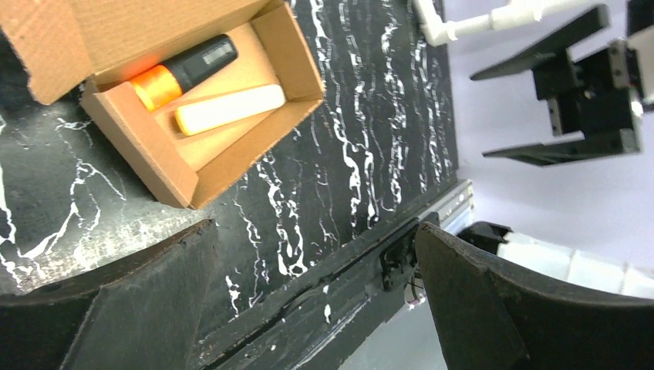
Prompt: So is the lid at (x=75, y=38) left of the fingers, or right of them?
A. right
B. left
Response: B

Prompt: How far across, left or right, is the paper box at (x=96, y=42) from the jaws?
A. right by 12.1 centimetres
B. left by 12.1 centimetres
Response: B

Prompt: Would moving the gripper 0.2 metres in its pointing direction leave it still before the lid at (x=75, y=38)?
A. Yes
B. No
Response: B

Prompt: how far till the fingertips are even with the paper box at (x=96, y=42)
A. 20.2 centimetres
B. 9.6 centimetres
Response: B

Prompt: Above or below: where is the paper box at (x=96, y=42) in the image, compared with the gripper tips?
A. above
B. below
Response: A

